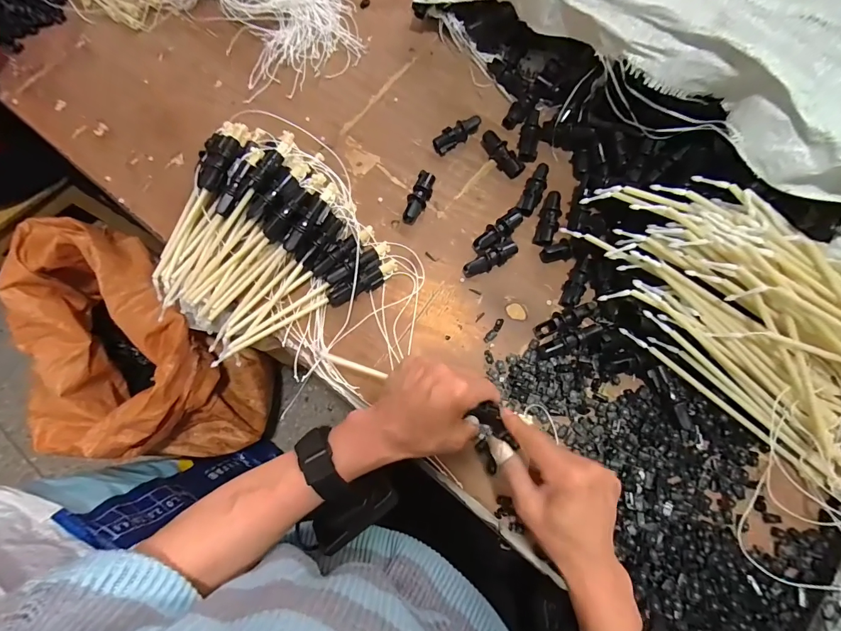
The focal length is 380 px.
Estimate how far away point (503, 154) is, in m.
0.48
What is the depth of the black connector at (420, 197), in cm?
47.3
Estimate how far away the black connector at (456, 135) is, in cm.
49.7
